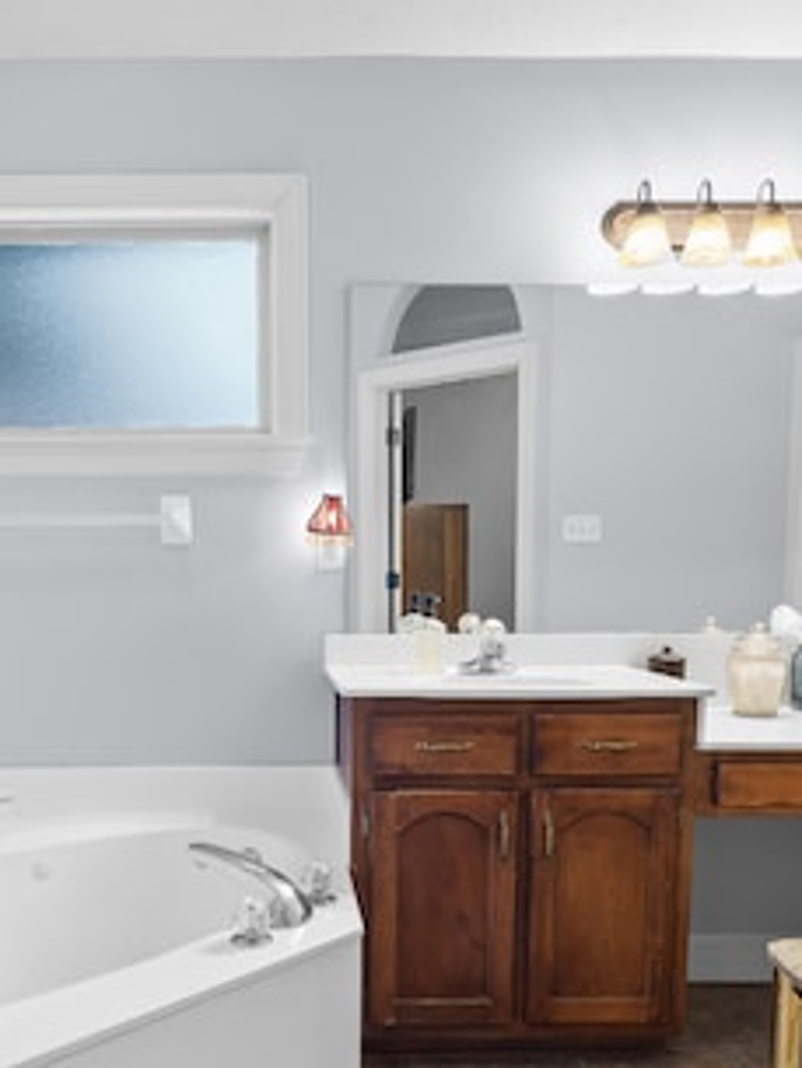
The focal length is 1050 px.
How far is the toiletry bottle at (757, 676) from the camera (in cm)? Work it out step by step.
Edges: (758, 623), (758, 717)
Physical size ~ 23.5 cm
Apparent size = 717 - 623 = 94 px
Distance = focal length * physical size / apparent size = 1050 * 23.5 / 94 = 262.5 cm
